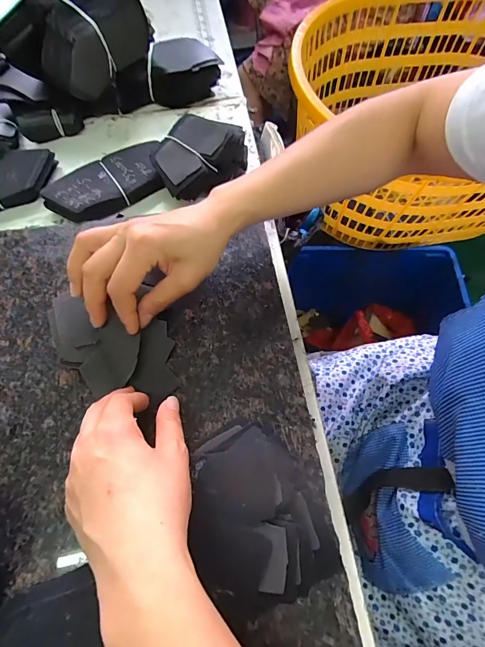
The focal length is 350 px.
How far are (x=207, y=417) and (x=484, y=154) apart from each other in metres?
0.304

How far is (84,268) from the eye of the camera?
0.285 m

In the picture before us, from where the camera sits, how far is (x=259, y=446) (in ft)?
0.870

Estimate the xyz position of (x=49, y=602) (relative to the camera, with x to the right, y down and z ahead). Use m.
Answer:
(-0.135, 0.195, 0.248)

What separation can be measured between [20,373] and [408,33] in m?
0.919

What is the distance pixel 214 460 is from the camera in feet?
0.851

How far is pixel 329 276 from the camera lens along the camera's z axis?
87.2cm

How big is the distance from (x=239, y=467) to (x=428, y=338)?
331 mm

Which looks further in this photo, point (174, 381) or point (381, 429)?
point (381, 429)

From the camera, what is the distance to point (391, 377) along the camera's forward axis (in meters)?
0.409

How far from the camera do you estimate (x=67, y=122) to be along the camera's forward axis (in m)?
0.470

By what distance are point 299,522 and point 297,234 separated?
32.4 cm

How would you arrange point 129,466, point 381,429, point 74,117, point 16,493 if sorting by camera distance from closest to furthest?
point 129,466
point 16,493
point 381,429
point 74,117

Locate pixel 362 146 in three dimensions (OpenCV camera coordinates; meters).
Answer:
(0.107, -0.159, 0.316)

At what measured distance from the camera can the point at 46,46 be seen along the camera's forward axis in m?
0.426

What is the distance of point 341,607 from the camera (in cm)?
26.1

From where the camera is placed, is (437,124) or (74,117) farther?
(74,117)

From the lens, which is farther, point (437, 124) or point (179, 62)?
point (179, 62)

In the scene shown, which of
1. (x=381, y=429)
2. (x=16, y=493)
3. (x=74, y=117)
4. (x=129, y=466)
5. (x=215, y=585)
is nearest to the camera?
(x=129, y=466)

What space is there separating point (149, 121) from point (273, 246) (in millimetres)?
271

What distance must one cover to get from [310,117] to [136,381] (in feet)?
1.640

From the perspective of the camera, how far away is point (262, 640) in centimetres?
25.4

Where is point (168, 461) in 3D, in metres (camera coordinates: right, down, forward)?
(-0.047, 0.088, 0.225)
